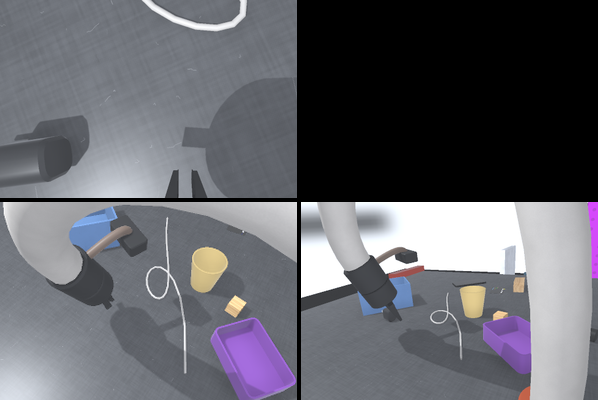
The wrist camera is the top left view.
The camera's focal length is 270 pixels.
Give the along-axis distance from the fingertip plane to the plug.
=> 0.3 inches
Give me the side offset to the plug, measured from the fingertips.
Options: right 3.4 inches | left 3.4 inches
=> left 3.4 inches
